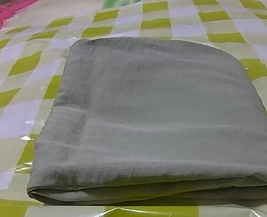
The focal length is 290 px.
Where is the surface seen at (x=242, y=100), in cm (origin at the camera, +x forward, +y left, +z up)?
(24.9, -9.7, 1.0)

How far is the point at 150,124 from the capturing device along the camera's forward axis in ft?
0.744

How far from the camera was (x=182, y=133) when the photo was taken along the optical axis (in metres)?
0.210

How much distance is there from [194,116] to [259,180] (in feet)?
0.264

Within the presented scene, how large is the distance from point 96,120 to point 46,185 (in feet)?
0.240

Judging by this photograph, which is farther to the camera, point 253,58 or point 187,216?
point 253,58

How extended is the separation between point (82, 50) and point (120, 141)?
6.41 inches

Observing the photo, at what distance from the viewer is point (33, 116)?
327 mm

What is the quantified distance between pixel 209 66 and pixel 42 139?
18.5 centimetres

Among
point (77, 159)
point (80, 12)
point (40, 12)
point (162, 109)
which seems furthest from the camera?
point (40, 12)

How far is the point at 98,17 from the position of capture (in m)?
0.630

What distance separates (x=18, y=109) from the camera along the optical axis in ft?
1.146

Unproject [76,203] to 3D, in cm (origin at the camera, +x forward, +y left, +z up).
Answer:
(18.2, 3.9, -6.2)

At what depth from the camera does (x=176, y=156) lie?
0.620ft

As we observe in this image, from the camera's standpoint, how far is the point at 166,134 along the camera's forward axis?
212 millimetres

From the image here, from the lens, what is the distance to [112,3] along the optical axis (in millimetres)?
724

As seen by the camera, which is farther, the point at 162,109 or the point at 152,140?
the point at 162,109

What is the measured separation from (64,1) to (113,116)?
790mm

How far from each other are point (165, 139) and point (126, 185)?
0.153ft

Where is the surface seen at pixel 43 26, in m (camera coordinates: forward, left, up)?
(0.661, 0.215, 0.205)

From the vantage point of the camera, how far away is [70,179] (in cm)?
18.0

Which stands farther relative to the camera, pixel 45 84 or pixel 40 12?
pixel 40 12

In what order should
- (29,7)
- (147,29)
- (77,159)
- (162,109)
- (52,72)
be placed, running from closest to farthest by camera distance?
(77,159), (162,109), (52,72), (147,29), (29,7)
